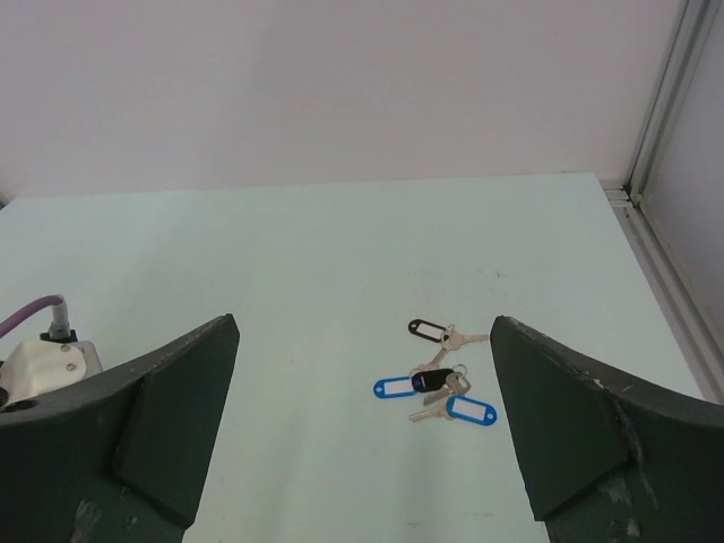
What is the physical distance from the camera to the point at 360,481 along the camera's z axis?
1.299 ft

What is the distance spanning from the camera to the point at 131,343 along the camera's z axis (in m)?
0.551

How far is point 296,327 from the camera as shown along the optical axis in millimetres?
539

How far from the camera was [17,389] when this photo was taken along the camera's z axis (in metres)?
0.307

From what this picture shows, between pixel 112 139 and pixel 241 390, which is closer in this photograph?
pixel 241 390

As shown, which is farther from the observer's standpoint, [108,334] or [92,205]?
[92,205]

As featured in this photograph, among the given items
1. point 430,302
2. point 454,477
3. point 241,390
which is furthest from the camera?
point 430,302

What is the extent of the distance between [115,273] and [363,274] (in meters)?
0.379

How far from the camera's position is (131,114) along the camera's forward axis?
0.722 metres

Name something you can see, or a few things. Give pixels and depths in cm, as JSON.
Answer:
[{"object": "keys", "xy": [444, 390], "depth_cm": 44.9}]

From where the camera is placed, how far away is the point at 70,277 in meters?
0.664

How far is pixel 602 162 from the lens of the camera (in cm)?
69.1

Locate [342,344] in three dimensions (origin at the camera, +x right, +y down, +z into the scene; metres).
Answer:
(-0.029, 0.081, 0.511)

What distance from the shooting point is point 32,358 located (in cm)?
30.7

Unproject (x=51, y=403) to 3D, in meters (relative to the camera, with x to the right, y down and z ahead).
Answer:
(-0.056, 0.023, 0.078)

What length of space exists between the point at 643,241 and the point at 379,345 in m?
0.407

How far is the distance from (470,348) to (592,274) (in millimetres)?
195

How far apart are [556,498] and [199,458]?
0.294 feet
